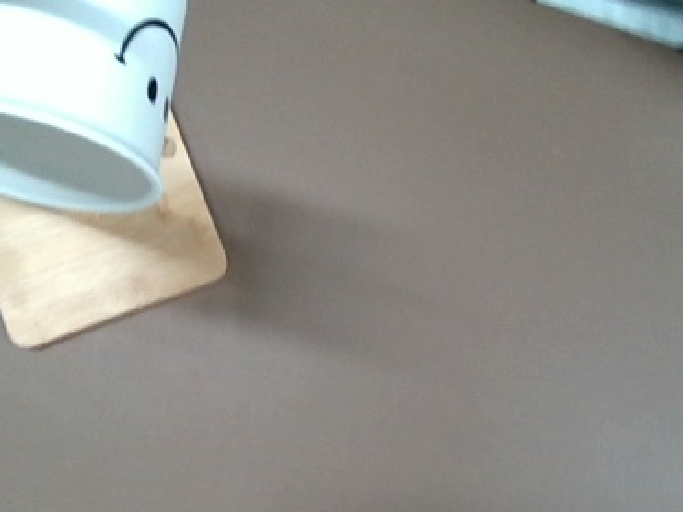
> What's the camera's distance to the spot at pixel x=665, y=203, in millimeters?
544
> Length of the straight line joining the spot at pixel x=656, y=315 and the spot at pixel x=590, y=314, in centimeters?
4.9
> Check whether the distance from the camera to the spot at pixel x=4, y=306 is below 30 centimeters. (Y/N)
N
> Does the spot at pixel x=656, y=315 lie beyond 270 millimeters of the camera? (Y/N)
Y
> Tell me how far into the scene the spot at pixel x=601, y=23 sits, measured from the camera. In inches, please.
22.4
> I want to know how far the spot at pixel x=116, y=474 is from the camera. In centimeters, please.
47.6
